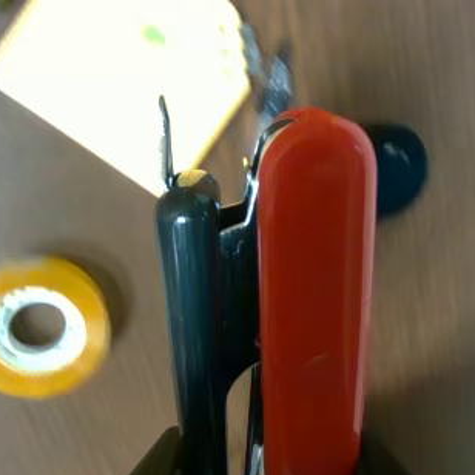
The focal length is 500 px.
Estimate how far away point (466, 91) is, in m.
0.264
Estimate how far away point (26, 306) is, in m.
0.208
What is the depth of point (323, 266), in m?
0.064
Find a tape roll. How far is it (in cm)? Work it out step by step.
Location: (28, 370)
Edge pixels: (16, 264), (49, 395)
Apparent size = √((49 − 16)² + (395 − 264)²) = 135 px
True size ≈ 5.6 cm
Depth = focal length × true size ÷ apparent size = 500 × 5.6 ÷ 135 = 20.7 cm
